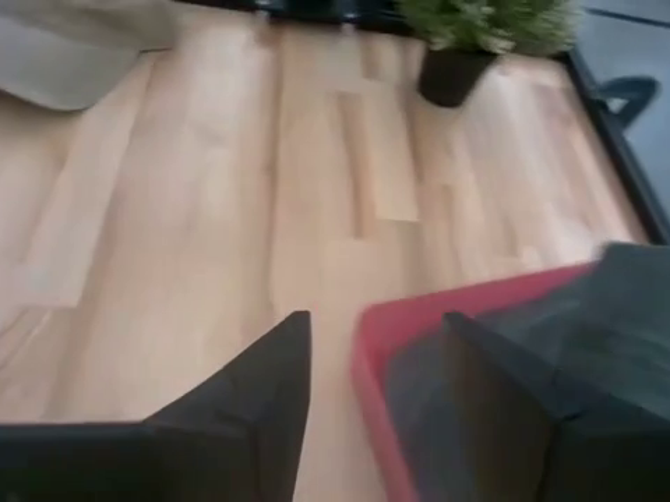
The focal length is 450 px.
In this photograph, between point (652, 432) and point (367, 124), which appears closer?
point (652, 432)

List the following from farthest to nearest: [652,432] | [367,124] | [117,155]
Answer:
[367,124], [117,155], [652,432]

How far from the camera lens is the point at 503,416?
76mm

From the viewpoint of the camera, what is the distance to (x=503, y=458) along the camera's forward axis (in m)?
0.076

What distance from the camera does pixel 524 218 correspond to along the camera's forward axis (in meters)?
0.459

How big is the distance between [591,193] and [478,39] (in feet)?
0.710

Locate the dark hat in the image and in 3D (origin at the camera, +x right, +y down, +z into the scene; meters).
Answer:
[639,314], at (0.140, 0.029, 0.205)

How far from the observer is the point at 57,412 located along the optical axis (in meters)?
0.290

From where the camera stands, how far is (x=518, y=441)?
0.071 m

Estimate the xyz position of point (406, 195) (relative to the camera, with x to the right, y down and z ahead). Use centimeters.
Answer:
(7.1, -5.4, 44.7)

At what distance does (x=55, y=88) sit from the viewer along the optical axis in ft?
1.370

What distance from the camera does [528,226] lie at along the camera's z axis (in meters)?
0.452

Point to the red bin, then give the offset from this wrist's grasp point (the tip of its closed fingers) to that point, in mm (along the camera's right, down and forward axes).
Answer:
(454,301), offset (77, 18, 225)

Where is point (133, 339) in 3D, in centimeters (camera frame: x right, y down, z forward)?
(-14.4, 6.3, 32.3)

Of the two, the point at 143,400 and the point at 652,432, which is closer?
the point at 652,432

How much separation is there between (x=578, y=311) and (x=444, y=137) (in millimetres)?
319

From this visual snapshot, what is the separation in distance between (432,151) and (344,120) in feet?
0.331

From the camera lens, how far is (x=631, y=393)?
0.201 m

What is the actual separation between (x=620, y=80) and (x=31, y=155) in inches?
25.65
